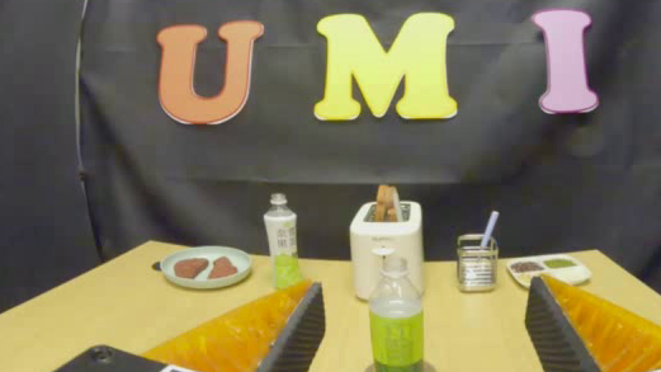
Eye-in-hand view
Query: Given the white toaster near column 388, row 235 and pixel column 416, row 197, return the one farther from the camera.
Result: pixel column 416, row 197
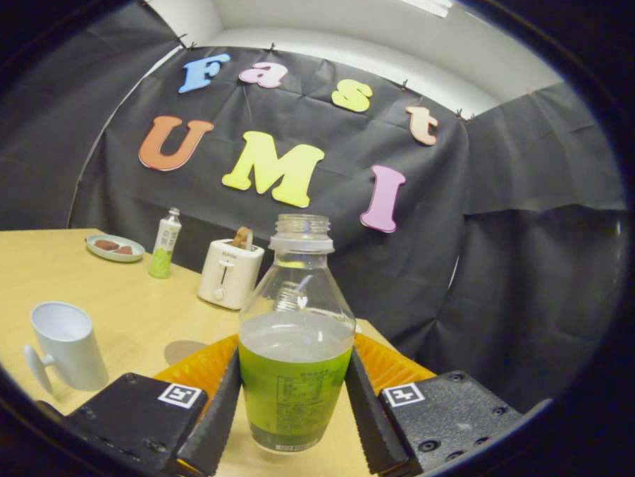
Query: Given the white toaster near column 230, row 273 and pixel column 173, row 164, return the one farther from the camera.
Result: pixel column 173, row 164
